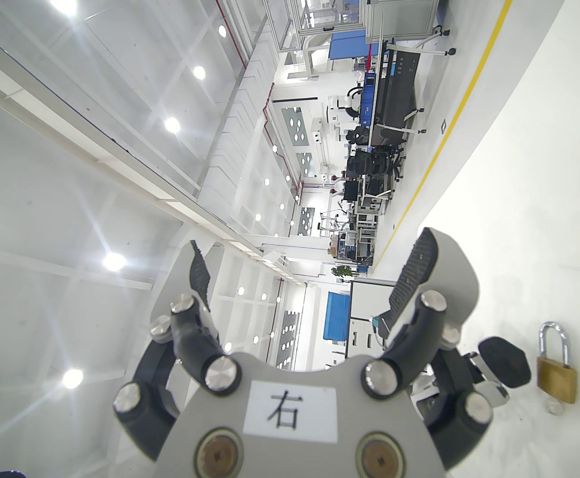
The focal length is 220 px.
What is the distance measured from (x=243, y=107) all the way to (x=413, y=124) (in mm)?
3609

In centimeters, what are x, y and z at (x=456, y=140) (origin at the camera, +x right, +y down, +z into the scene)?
(154.0, -81.2, 195.7)

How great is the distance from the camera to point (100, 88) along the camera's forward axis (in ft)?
8.81

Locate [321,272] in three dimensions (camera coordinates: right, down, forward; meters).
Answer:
(0.952, 1.406, 6.775)

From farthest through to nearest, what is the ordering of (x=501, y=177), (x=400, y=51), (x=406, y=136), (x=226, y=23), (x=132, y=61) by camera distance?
(x=226, y=23), (x=406, y=136), (x=132, y=61), (x=400, y=51), (x=501, y=177)

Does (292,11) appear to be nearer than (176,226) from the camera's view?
Yes

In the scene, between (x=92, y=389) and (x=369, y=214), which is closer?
(x=92, y=389)

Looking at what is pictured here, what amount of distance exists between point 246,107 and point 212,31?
5.278 ft

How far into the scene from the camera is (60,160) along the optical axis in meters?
2.47

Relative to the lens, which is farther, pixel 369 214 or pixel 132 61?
pixel 369 214

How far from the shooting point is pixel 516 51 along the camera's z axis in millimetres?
1103

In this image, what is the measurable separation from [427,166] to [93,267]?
4.88 meters

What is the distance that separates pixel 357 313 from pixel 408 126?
3400 millimetres

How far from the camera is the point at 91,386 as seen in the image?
9.836ft

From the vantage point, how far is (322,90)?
246.07 inches

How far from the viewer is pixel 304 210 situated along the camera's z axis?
22.896ft

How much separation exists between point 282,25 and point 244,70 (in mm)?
2991

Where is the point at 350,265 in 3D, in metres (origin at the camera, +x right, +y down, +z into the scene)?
(1.631, 1.076, 6.027)

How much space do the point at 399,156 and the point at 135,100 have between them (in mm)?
4718

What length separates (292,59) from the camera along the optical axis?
6.51 metres

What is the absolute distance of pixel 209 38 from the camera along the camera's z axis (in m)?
4.29

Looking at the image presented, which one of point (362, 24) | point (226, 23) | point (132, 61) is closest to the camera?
point (362, 24)

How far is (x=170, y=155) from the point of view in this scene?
3854 millimetres
